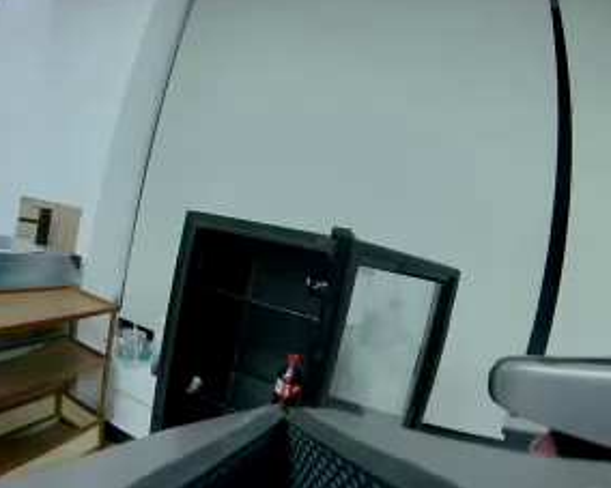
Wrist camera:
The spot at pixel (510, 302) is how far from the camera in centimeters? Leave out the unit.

100.3

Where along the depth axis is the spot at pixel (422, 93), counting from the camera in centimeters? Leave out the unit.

111.9

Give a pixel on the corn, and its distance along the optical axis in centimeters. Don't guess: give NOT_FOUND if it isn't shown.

NOT_FOUND

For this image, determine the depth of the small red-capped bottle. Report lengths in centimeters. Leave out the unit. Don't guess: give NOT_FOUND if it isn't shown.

69.7

